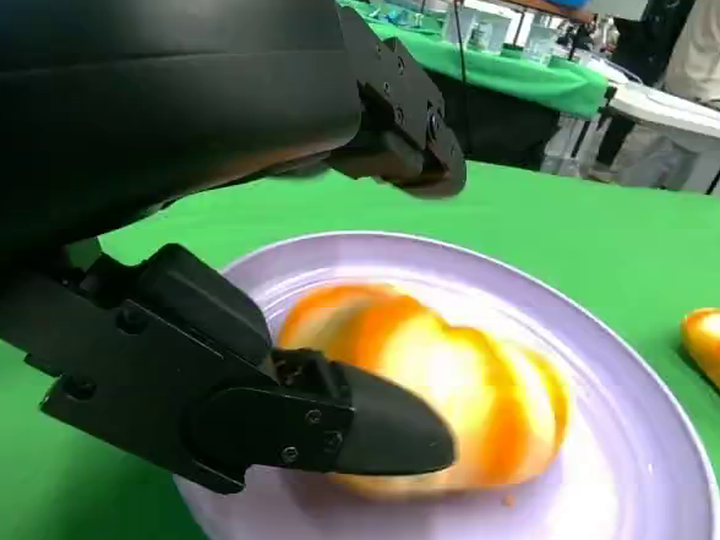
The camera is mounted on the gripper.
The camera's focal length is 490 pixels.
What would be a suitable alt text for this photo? A black robotic gripper reaches over a golden-brown bread roll on a light purple plate set on a green table.
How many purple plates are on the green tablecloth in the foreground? There is one purple plate.
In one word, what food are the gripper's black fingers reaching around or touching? Bread
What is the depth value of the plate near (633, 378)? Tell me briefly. Maybe 21 cm.
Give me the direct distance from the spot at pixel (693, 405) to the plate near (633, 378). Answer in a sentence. I'd say 6 cm.
